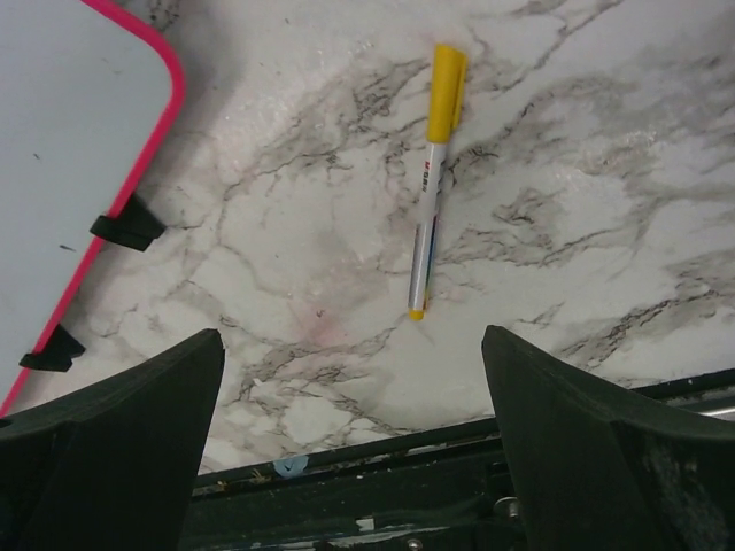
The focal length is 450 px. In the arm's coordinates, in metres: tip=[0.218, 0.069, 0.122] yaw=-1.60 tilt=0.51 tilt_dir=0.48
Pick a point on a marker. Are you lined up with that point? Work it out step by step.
Marker: pixel (431, 196)
Where the gripper would land: (412, 231)
Error right in the image: about 0.010 m
Error up in the image: about 0.022 m
Image right, in the arm's axes = (cos(yaw), sin(yaw)) = (cos(-1.60), sin(-1.60)) = (-0.029, -1.000)
Image up, in the arm's axes = (-sin(yaw), cos(yaw)) = (1.000, -0.029)
Move = error right * image right + error up * image up = 0.010 * (-0.029, -1.000) + 0.022 * (1.000, -0.029) = (0.022, -0.011) m
Target = tip + move = (0.218, 0.069) + (0.022, -0.011) = (0.240, 0.058) m
Length of the move = sqrt(0.022^2 + (-0.011)^2) = 0.025 m
Lined up (within 0.02 m)? 0.025 >= 0.02, so no
